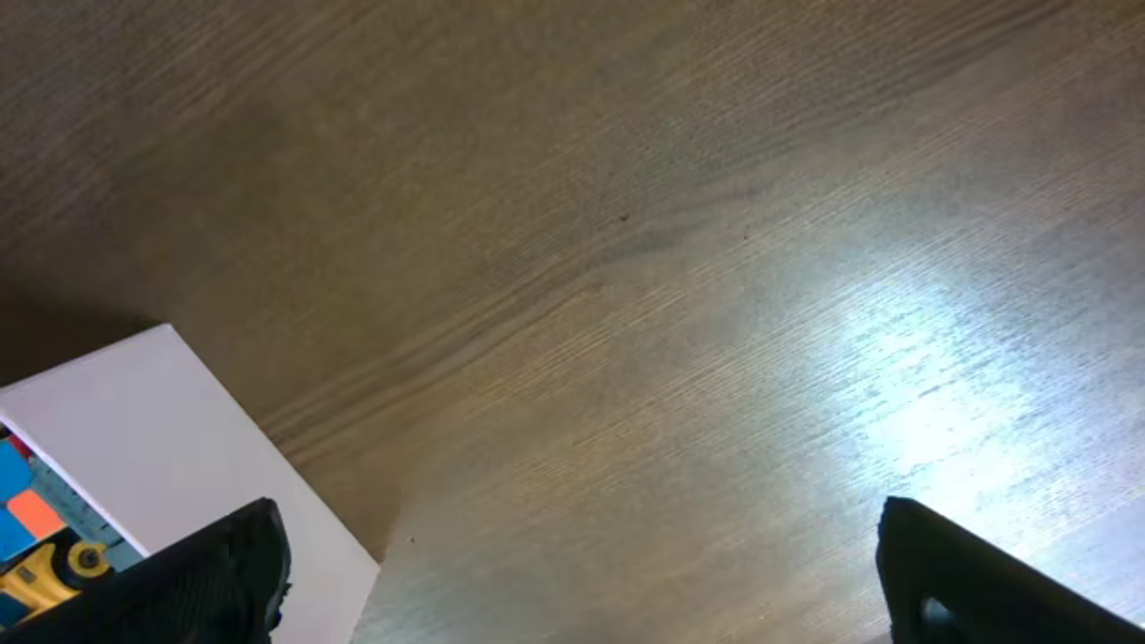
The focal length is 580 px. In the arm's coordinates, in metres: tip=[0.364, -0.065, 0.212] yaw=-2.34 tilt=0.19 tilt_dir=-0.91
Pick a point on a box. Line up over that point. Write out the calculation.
Box: at (161, 430)
Where the gripper would land: (557, 288)
Error right in the picture ≈ -0.190 m
Error up in the picture ≈ -0.061 m
Picture right, in the arm's axes = (cos(yaw), sin(yaw)) = (cos(-2.34), sin(-2.34)) = (-0.696, -0.718)
Picture up, in the arm's axes = (-sin(yaw), cos(yaw)) = (0.718, -0.696)
Move = error right * picture right + error up * picture up = -0.190 * (-0.696, -0.718) + (-0.061) * (0.718, -0.696) = (0.088, 0.179) m
Goal = tip + move = (0.364, -0.065) + (0.088, 0.179) = (0.452, 0.114) m
Length of the move = sqrt(0.088^2 + 0.179^2) = 0.199 m
Lined up before moving (within 0.02 m)? 0.199 >= 0.02, so no
